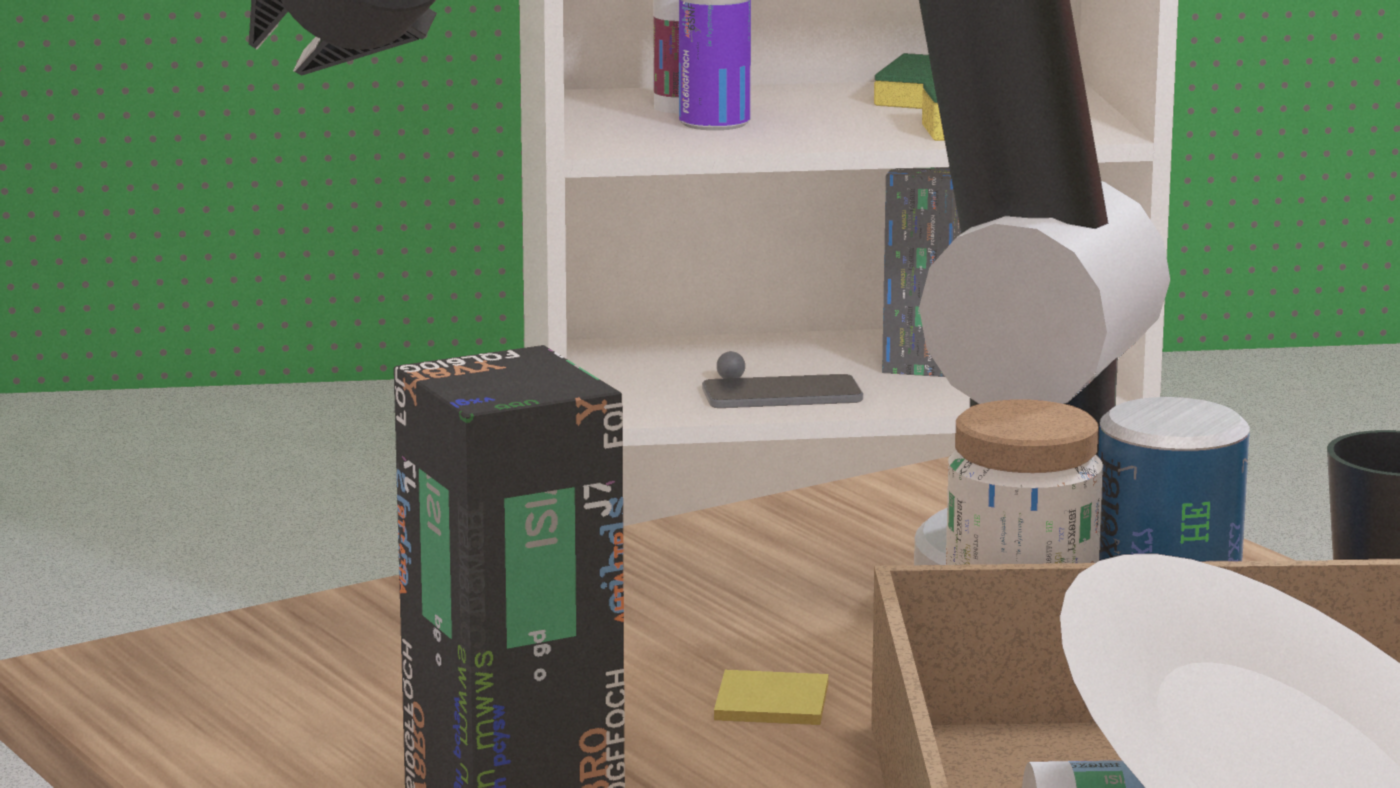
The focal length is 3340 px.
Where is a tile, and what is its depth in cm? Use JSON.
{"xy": [771, 697], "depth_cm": 147.8}
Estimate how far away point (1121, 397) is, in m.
3.12
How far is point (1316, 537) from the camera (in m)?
3.54
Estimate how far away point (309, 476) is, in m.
3.73
